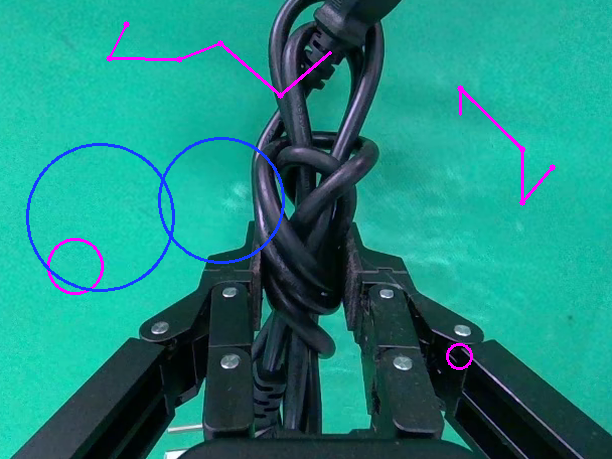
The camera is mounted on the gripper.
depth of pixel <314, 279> 0.142 m
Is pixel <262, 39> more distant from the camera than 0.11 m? yes
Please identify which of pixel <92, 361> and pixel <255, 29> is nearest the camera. pixel <255, 29>
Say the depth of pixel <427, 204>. 0.222 m
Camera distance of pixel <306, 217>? 0.142 m
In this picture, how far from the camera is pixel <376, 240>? 0.225 m
